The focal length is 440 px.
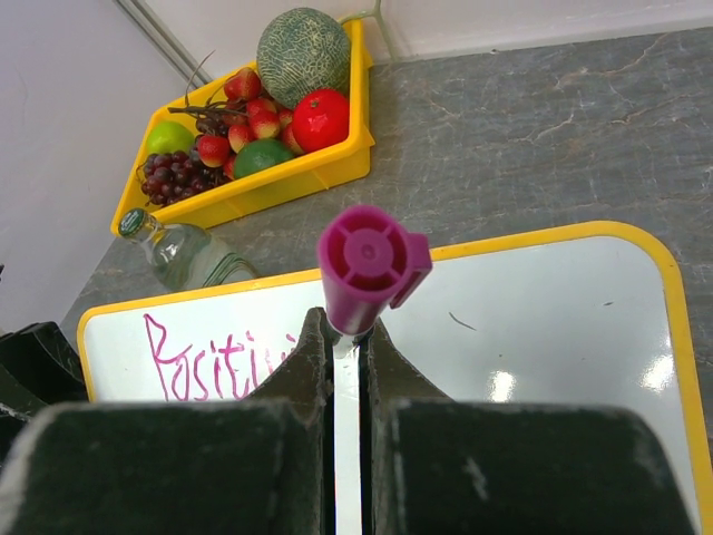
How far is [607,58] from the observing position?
424mm

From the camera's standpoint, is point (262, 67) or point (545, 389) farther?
point (262, 67)

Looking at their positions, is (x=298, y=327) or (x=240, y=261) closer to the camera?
(x=298, y=327)

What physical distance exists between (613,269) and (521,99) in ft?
1.13

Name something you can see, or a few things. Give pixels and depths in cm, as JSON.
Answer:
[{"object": "letters", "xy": [217, 357], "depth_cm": 25.1}, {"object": "magenta cap", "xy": [370, 265], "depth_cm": 5.9}]

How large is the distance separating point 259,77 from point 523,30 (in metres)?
0.32

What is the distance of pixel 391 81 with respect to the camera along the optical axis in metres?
0.56

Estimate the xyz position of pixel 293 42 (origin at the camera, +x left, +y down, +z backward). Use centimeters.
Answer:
(6.9, -25.4, -48.8)

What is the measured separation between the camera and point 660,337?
156mm

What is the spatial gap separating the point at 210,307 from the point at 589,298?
7.59 inches

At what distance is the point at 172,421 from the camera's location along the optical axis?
37 mm

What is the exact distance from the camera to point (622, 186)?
14.04 inches

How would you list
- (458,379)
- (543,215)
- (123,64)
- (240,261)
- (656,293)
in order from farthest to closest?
1. (123,64)
2. (240,261)
3. (543,215)
4. (458,379)
5. (656,293)

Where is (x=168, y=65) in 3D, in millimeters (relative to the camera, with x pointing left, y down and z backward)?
(339, -370, -787)

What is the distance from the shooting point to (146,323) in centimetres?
27.4

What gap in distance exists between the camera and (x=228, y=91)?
1.865 ft

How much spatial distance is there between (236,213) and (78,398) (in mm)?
294

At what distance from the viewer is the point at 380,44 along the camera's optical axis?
0.57m
